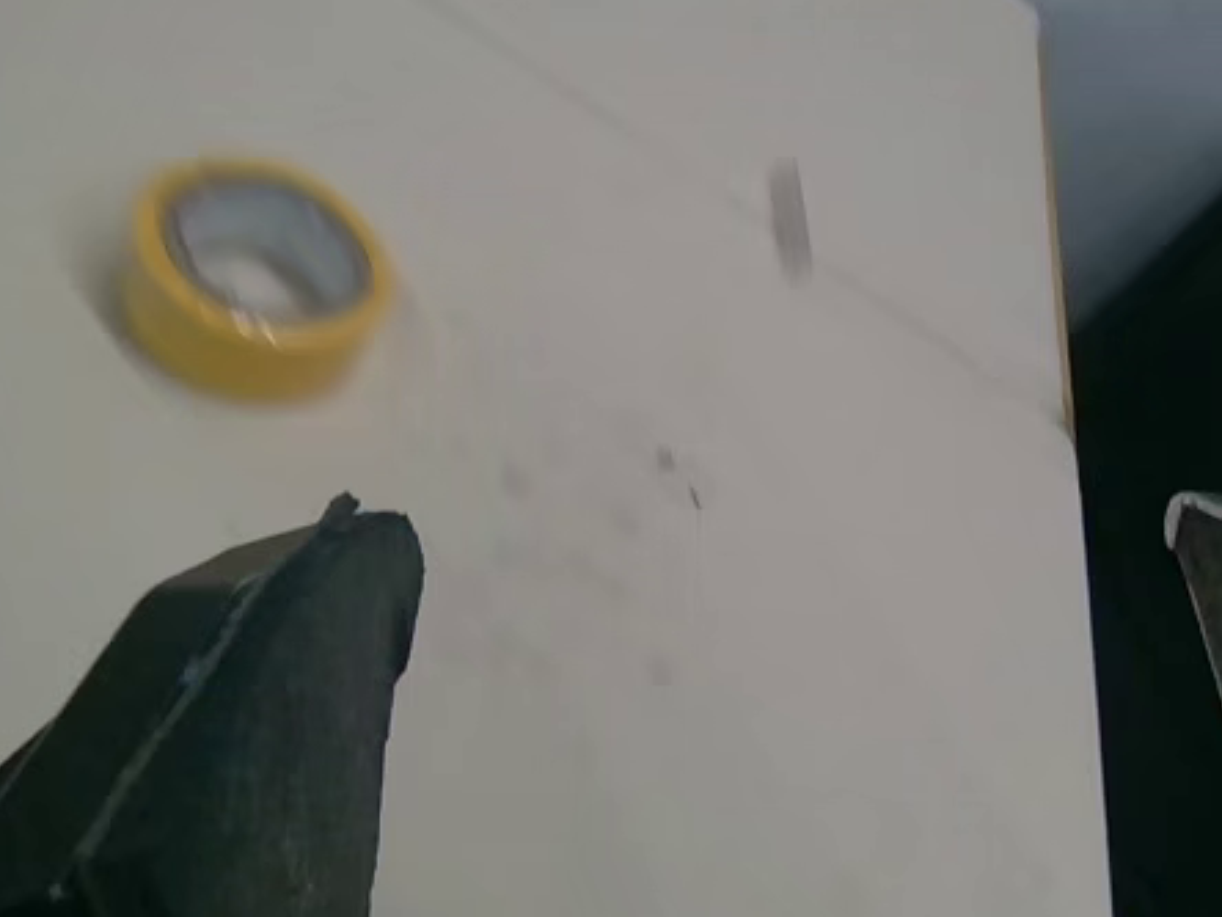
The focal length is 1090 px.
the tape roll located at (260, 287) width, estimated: 5 cm
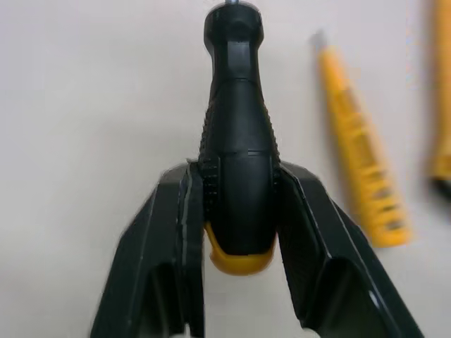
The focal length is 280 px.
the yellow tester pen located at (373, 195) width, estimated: 2 cm
